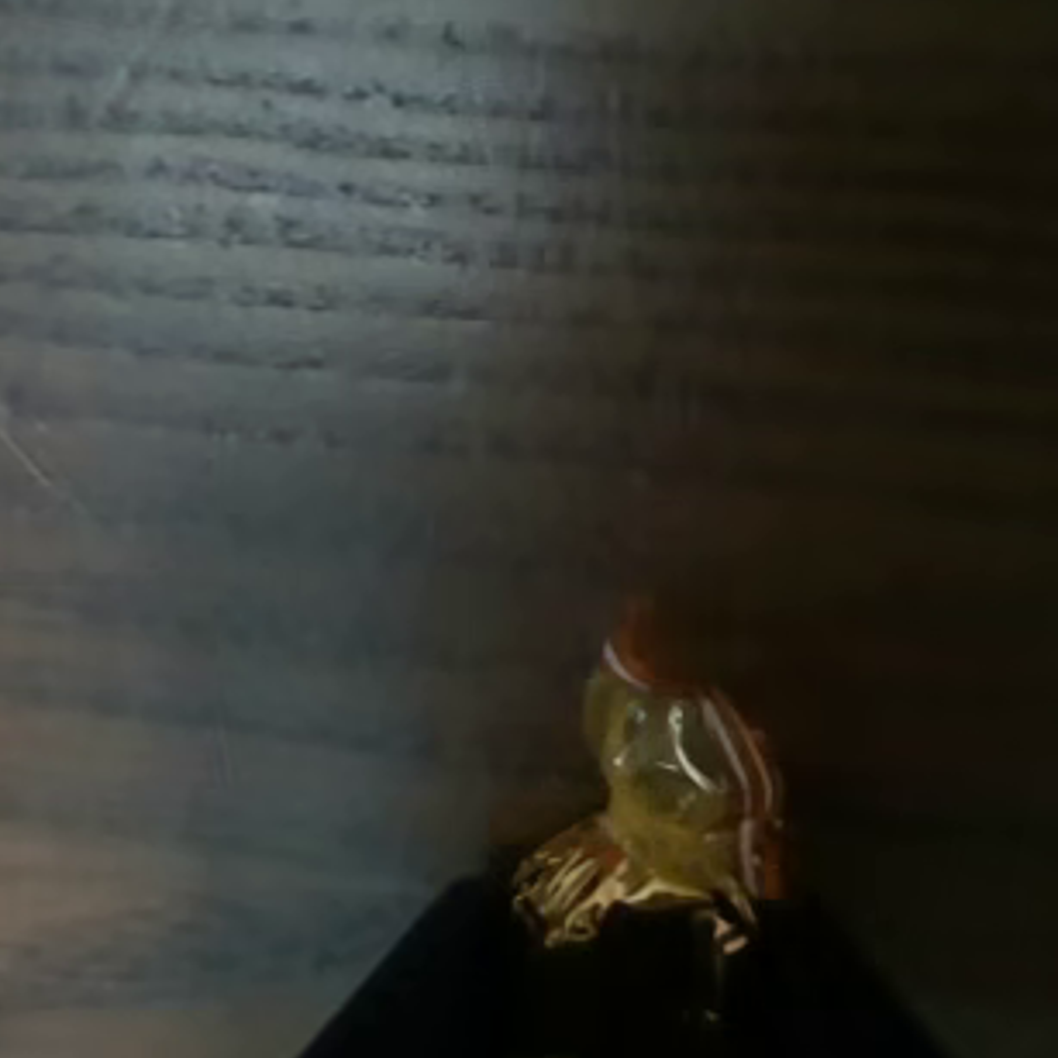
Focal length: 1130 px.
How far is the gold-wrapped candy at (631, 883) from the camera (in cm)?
9.2
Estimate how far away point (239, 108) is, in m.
0.082
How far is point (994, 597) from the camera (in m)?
0.090
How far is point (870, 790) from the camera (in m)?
0.095
